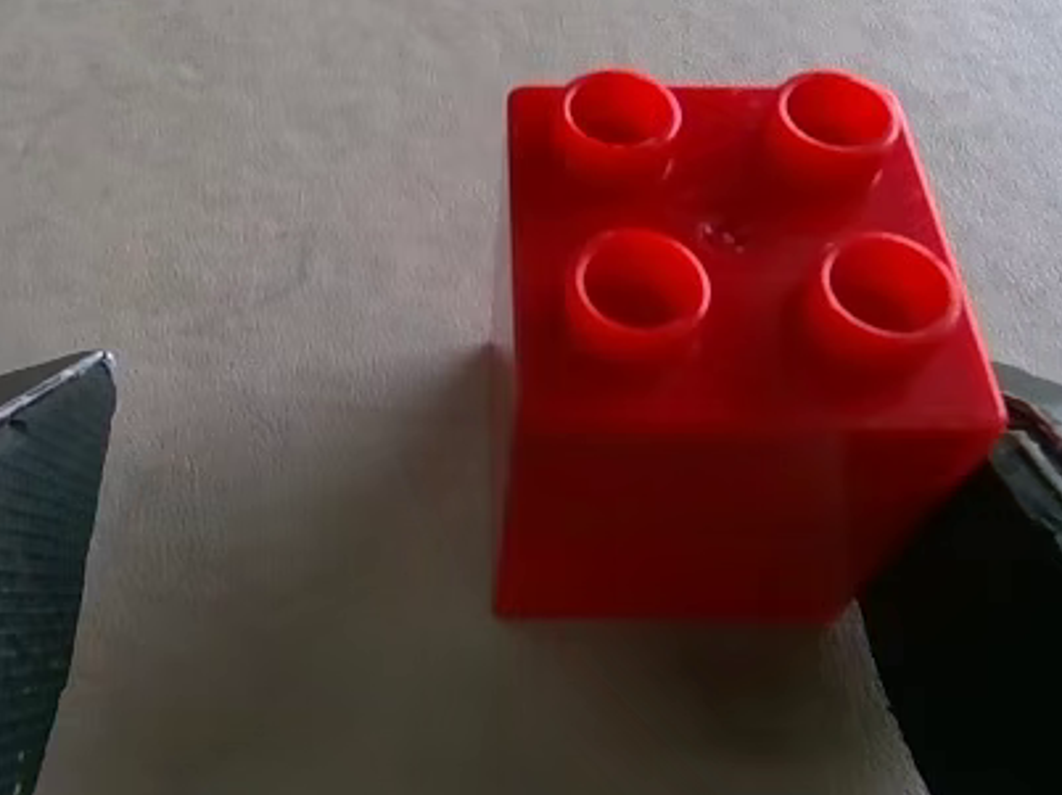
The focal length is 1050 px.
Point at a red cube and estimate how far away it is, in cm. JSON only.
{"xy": [751, 389], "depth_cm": 7.1}
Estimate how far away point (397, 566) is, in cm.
9.7
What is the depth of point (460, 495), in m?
0.101
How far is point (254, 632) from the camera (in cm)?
9.3
